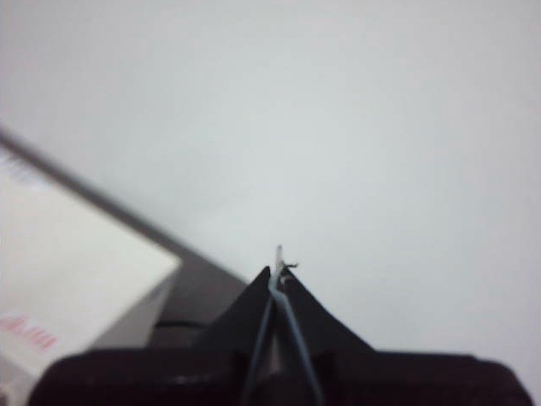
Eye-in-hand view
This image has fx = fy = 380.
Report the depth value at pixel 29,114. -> 35 inches.
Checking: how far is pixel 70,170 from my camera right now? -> 35 inches.
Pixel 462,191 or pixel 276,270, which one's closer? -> Pixel 276,270.
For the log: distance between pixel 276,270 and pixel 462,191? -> 25 inches.
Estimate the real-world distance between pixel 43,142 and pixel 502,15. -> 37 inches.
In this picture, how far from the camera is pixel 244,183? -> 30 inches.
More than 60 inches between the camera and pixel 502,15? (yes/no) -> No.
